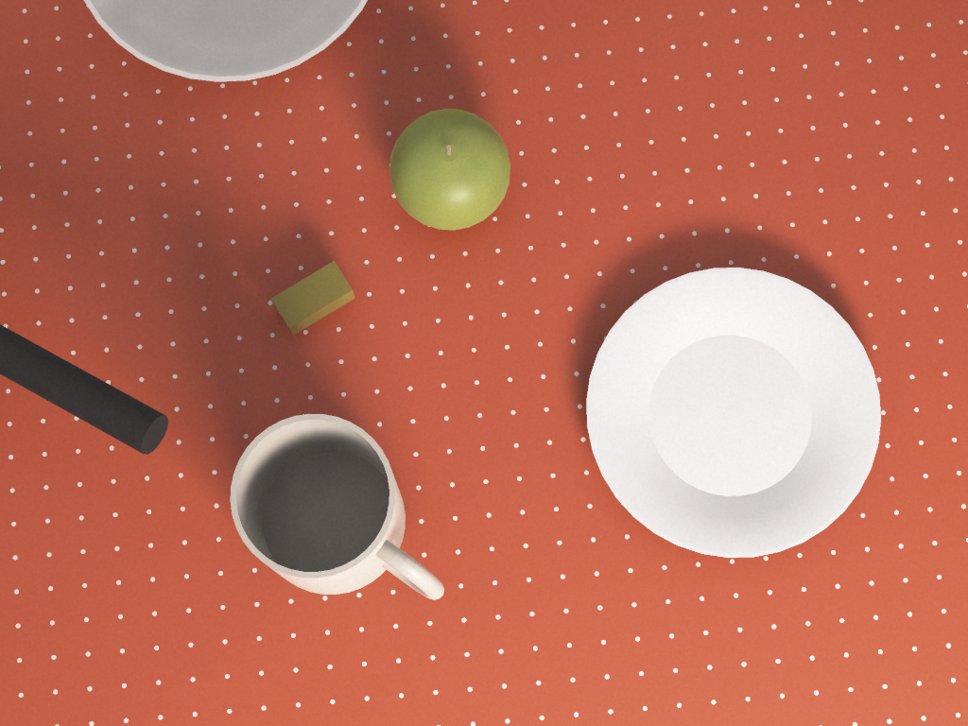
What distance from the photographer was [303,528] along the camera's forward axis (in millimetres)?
1036

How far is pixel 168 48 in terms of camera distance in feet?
3.512

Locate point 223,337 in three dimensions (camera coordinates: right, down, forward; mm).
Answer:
(-146, -14, 1061)

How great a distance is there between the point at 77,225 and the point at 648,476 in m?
0.352

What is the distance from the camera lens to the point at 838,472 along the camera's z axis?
1031 mm

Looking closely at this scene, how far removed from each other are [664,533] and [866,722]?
0.149 metres

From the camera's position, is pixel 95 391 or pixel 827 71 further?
pixel 827 71

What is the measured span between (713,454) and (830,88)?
225mm

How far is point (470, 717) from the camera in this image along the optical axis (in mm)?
1020

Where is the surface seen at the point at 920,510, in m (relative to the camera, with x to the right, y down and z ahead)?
(0.240, 0.081, 1.041)

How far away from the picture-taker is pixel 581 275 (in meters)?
1.067

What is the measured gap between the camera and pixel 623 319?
104.3cm

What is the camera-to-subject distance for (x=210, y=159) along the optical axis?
1081 mm

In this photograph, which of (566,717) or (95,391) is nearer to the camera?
(95,391)

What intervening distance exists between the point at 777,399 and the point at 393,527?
23.7 centimetres

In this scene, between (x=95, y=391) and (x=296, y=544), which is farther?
(x=296, y=544)

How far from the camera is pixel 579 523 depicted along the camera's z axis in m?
1.040
